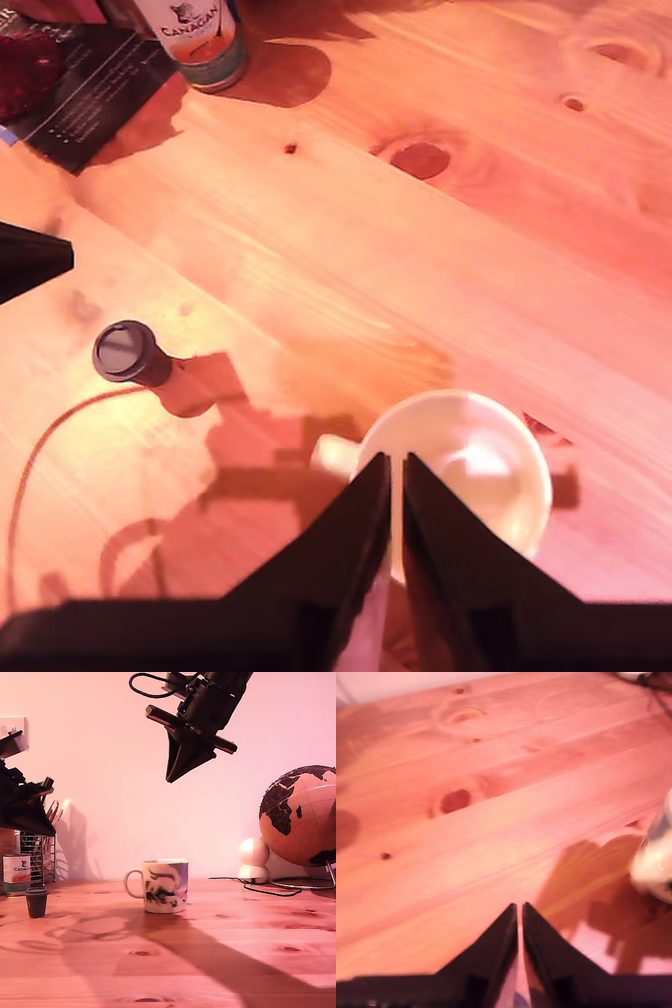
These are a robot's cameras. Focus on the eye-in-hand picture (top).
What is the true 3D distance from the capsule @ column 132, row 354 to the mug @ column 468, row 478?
19.8 cm
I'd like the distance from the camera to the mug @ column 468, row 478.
28.8 cm
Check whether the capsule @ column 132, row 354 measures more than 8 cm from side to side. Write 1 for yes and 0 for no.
0
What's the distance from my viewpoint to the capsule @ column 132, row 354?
35.5 cm
